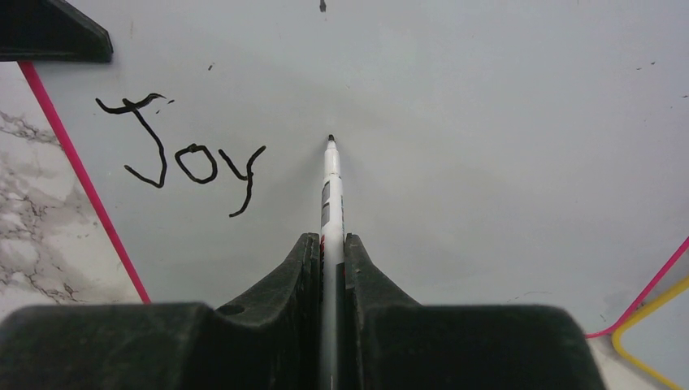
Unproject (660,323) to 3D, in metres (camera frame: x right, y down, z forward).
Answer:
(0.282, 0.114, 0.313)

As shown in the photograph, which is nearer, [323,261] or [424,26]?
[323,261]

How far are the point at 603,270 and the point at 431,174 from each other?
185 millimetres

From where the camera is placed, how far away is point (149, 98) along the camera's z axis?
0.180 metres

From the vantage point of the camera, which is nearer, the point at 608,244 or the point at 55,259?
the point at 608,244

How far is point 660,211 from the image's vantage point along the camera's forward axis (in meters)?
0.248

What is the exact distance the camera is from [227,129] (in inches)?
7.57

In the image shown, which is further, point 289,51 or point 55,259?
point 55,259

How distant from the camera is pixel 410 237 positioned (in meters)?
0.248

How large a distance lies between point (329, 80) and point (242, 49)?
0.044 metres

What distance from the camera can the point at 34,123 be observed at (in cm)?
40.5

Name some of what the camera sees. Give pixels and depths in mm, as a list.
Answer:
- white marker (332, 190): 161 mm

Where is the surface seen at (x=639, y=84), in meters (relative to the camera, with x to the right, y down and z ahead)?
(0.160, -0.061, 0.190)

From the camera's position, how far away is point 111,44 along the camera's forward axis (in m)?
0.164

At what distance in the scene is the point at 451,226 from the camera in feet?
0.799

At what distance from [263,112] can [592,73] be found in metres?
0.176

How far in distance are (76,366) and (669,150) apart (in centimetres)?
29.6

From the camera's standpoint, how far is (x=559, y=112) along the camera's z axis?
197mm
